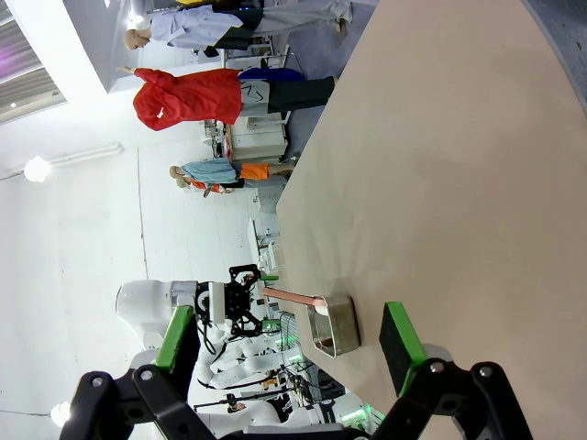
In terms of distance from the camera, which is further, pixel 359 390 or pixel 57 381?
pixel 57 381

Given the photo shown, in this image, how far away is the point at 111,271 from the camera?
406.2 centimetres

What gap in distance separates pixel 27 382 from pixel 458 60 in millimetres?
5614

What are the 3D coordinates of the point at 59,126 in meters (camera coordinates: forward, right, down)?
(3.366, -3.018, -1.283)

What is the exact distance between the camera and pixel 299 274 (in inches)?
41.81

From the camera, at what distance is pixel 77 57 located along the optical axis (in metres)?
2.41

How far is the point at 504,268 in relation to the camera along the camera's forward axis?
24.6cm

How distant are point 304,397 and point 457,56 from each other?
7.963 ft

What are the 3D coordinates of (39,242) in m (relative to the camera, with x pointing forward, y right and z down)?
(3.814, -3.693, 0.236)

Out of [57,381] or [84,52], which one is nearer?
[84,52]

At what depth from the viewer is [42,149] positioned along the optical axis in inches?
145.64

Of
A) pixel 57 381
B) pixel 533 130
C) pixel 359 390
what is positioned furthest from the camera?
pixel 57 381

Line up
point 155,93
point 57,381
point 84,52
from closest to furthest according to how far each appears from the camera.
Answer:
point 155,93 < point 84,52 < point 57,381

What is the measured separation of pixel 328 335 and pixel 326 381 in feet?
4.85

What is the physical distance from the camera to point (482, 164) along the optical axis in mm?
258

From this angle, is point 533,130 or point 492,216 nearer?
point 533,130

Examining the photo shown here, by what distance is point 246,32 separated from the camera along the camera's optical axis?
1.85 meters

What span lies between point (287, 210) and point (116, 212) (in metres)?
3.98

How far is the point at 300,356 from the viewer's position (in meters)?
2.16

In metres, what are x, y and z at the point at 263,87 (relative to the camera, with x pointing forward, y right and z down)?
(2.186, -0.218, -0.971)

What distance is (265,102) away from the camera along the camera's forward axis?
2.22 m

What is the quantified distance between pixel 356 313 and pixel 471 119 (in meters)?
0.44

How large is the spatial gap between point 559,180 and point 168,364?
0.26 meters
